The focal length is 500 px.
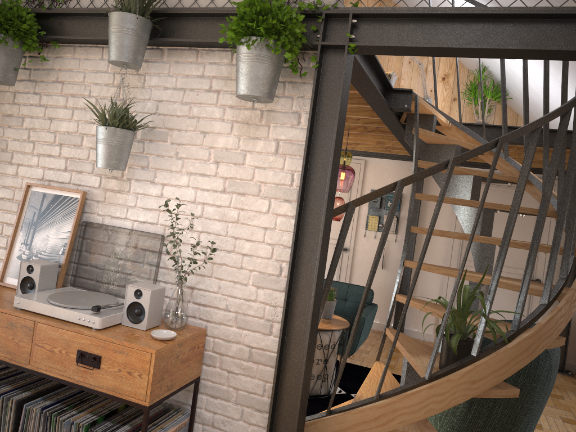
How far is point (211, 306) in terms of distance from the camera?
8.07 ft

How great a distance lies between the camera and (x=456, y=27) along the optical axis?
209 centimetres

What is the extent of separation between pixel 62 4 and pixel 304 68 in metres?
1.52

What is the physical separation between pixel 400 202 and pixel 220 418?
4881 millimetres

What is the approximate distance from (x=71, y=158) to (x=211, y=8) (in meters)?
1.14

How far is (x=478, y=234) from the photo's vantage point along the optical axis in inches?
133

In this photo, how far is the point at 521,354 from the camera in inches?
92.8

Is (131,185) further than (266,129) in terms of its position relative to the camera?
Yes

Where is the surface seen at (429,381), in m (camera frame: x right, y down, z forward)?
(0.66, 0.87, 2.33)

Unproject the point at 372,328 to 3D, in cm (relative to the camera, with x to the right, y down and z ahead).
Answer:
(117, 184, 686)

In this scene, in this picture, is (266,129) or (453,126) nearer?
(266,129)

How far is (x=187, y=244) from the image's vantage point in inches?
99.3

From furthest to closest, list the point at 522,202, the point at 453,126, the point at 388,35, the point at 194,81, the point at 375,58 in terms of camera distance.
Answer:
the point at 522,202 > the point at 453,126 > the point at 375,58 > the point at 194,81 > the point at 388,35

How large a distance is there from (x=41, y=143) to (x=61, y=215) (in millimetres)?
468

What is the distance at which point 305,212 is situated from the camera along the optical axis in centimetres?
228

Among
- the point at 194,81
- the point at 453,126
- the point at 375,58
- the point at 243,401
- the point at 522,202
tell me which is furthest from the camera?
the point at 522,202

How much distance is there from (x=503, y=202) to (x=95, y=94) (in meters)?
5.32

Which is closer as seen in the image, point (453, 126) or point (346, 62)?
point (346, 62)

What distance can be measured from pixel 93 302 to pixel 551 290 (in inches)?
89.6

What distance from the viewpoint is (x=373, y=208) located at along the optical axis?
6.94 meters

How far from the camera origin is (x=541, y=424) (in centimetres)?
428

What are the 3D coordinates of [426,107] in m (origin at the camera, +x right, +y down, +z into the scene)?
(1.03, -0.65, 3.69)

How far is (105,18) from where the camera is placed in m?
2.71
